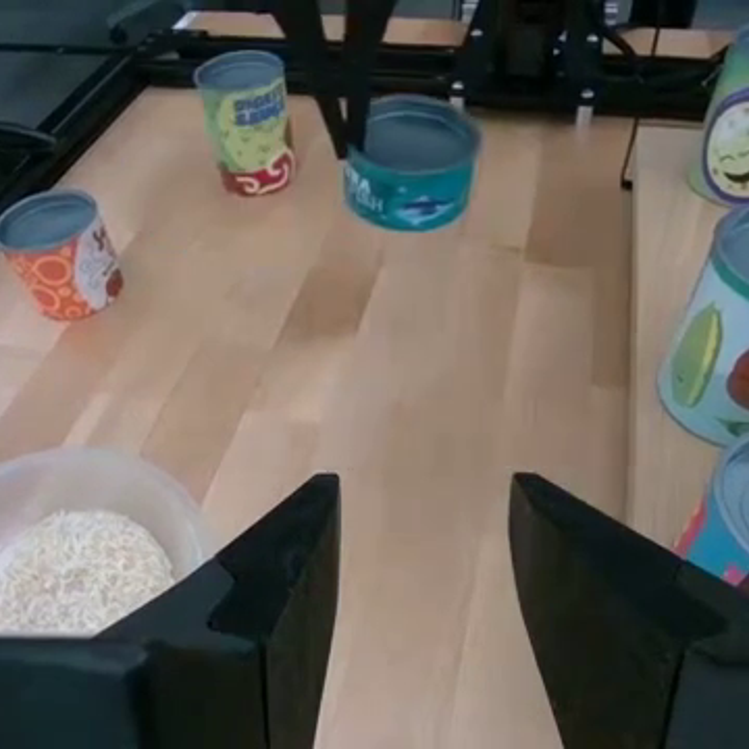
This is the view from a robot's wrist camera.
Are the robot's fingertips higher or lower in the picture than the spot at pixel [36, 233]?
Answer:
The robot's fingertips are lower in the picture.
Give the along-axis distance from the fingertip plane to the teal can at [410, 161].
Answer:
I'd say 9.5 inches.
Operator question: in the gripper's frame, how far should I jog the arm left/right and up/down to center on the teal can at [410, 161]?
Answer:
The gripper should go 0.5 inches to the right and 1.7 inches up.
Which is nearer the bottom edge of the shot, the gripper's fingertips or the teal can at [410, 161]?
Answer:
The gripper's fingertips are closer to the bottom edge than the teal can at [410, 161].
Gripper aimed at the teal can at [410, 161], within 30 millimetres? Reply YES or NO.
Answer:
NO.
